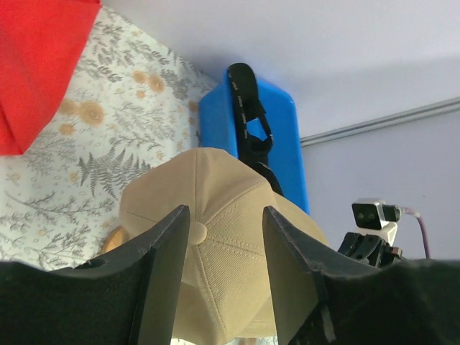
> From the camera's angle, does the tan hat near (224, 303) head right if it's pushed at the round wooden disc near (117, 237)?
no
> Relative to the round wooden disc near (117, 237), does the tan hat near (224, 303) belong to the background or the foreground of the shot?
the foreground
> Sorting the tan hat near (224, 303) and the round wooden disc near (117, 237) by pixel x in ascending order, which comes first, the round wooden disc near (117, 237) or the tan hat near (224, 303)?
the round wooden disc
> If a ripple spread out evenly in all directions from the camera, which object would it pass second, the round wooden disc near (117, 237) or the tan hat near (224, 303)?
the round wooden disc
